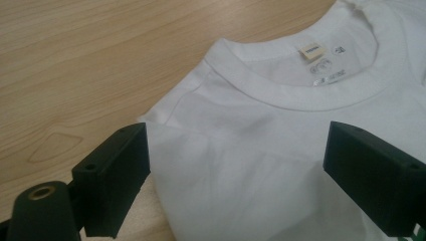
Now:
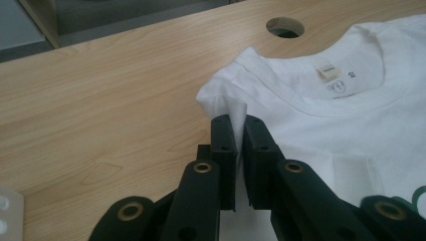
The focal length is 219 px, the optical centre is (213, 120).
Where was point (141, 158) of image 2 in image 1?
[106, 126]
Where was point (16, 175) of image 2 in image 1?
out of view
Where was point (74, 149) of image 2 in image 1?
[17, 115]
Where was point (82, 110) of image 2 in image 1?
[25, 63]
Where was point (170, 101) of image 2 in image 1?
[143, 50]
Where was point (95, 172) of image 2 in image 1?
[47, 145]
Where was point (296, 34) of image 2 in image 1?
out of view
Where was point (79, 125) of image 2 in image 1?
[22, 82]
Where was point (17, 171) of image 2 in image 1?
out of view
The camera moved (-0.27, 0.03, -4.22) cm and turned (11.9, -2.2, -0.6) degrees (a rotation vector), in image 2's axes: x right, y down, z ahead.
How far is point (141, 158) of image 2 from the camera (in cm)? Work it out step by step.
Match in image 1: (106, 126)
Lens distortion: small
Without the rotation = (106, 126) rotated by (-11.9, 2.2, 0.6) degrees = (113, 171)
Parallax in x = 113 - 141 = -28 px
Pixels from centre = 113 - 213 = -100 px
Depth = (focal length * move right - pixels from centre * move ahead) / parallax = (219 * (-0.27) - (-100) * (-4.22)) / (-28) = (-59.13 - 422) / (-28) = -481.13 / (-28) = 17.2 cm
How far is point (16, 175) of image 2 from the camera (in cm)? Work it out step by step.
Match in image 1: out of view, so can't triangulate
Depth ≈ 16.8 cm
